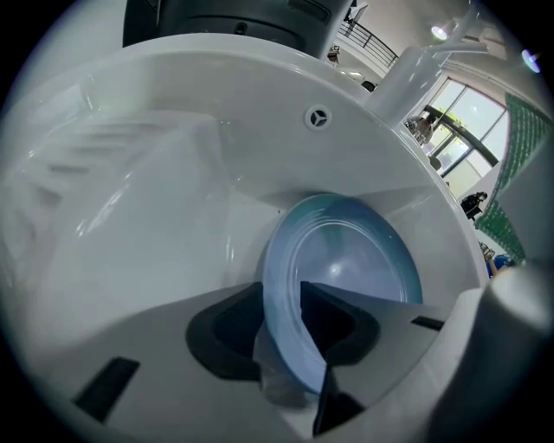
- how far away is the point at column 308, row 158 from the camera in this shot
- 14.2 centimetres
- how far away is the point at column 222, row 155 from the camera in this shot
- 12.3 centimetres
- What is the direct line distance between the point at column 308, row 158 and the point at column 251, row 224?
- 10.2 centimetres
